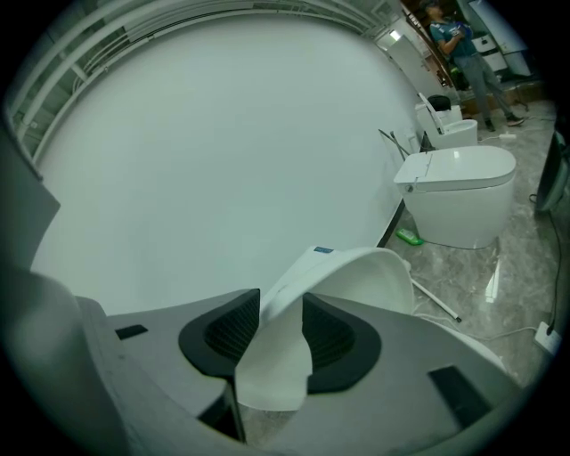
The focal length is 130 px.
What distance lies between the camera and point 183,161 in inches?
19.10

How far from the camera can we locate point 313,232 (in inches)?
27.70

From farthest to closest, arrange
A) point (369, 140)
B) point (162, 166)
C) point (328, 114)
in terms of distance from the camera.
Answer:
point (369, 140) → point (328, 114) → point (162, 166)

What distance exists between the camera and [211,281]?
1.809 feet

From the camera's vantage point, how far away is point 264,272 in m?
0.629

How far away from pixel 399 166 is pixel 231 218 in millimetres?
1502

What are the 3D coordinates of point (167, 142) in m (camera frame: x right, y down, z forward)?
(-0.521, -0.392, 0.448)

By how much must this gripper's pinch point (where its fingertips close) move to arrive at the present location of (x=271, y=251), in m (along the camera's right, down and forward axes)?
(-0.042, 0.063, 0.529)

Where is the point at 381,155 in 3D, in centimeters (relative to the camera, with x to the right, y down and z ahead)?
(82.2, -59.1, 88.4)

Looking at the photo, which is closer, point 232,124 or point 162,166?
point 162,166

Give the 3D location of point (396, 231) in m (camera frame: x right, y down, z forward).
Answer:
(0.947, 0.032, 0.914)

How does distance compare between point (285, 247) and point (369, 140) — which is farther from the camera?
point (369, 140)

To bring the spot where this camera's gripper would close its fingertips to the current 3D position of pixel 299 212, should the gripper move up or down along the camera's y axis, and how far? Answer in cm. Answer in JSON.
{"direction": "up", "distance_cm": 12.8}

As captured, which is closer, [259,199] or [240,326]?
[240,326]

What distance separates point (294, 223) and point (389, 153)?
1.127 meters

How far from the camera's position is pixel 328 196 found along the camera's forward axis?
724 mm

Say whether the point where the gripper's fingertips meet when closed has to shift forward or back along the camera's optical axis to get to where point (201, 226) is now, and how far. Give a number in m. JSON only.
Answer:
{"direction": "forward", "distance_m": 0.424}

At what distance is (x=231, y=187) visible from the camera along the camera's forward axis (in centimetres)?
56.2

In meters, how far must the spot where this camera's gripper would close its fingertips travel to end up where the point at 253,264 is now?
0.534

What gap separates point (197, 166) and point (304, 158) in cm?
52.3

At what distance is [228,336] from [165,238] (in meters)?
0.629

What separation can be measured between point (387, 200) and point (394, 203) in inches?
4.34

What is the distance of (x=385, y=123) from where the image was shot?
3.023ft

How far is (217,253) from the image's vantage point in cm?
55.7

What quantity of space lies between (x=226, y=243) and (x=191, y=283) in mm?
252

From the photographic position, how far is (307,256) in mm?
388

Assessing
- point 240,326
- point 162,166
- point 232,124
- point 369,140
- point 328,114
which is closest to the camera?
point 240,326
